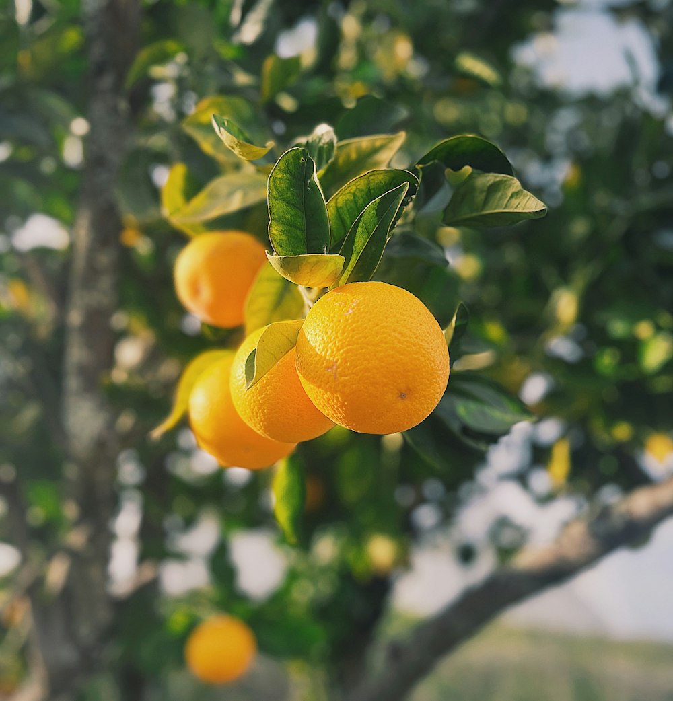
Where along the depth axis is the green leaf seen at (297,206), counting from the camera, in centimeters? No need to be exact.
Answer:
49 cm
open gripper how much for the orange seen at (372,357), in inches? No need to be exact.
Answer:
3 in
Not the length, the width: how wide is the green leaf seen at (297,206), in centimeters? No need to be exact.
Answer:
3 cm
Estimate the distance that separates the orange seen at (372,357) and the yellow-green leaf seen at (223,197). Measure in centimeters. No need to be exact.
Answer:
17 cm
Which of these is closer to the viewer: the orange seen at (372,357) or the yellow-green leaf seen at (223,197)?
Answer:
The orange
